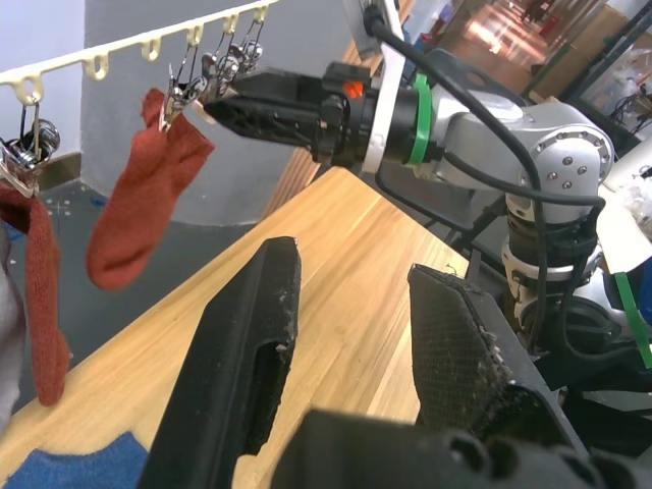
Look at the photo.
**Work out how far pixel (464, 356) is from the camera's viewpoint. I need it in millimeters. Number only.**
71

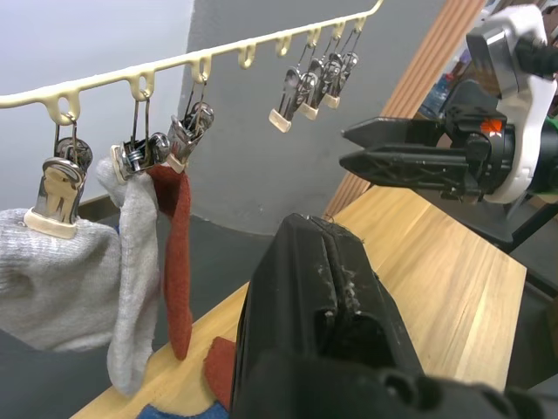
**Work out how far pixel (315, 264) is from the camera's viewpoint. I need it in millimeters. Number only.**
68

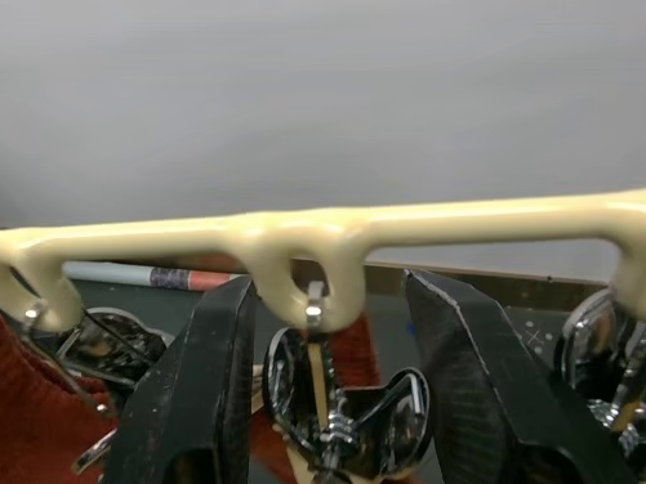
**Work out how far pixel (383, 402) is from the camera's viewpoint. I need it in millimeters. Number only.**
105

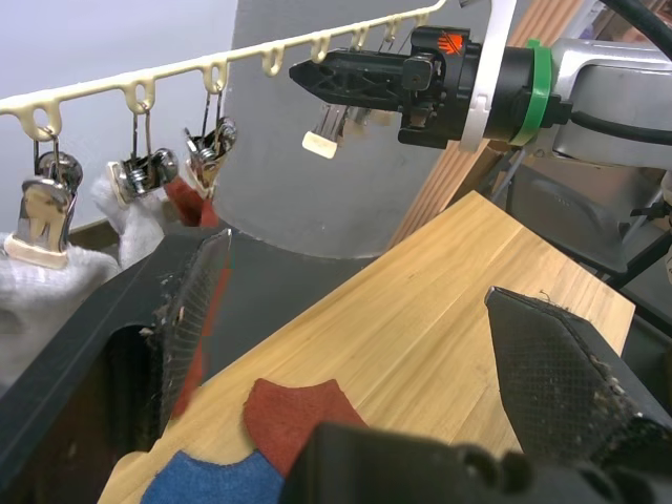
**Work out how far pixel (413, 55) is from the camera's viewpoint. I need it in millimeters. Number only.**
218

